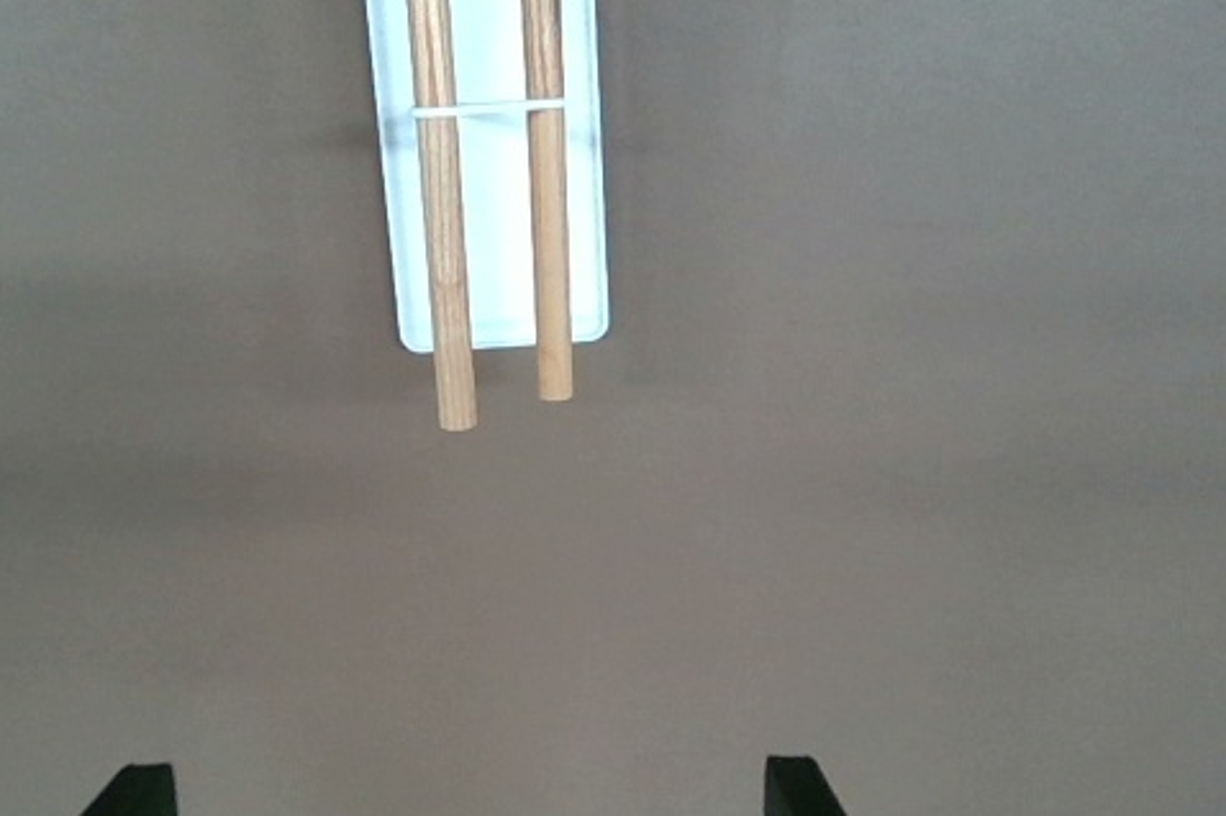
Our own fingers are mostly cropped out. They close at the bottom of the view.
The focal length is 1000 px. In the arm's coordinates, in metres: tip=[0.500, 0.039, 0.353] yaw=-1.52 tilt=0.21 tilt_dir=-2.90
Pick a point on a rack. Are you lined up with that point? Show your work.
Rack: pixel (480, 111)
Spot straight below the gripper: (487, 331)
Offset right in the image ≈ 0.001 m
Offset up in the image ≈ 0.104 m
Image right, in the arm's axes = (cos(yaw), sin(yaw)) = (cos(-1.52), sin(-1.52)) = (0.051, -0.999)
Image up, in the arm's axes = (-sin(yaw), cos(yaw)) = (0.999, 0.051)
Move = offset right × image right + offset up × image up = 0.001 × (0.051, -0.999) + 0.104 × (0.999, 0.051) = (0.104, 0.004) m
Goal = tip + move = (0.500, 0.039) + (0.104, 0.004) = (0.604, 0.043) m
Length of the move = √(0.104² + 0.004²) = 0.104 m
Lined up (within 0.02 m)? 0.104 ≥ 0.02, so no
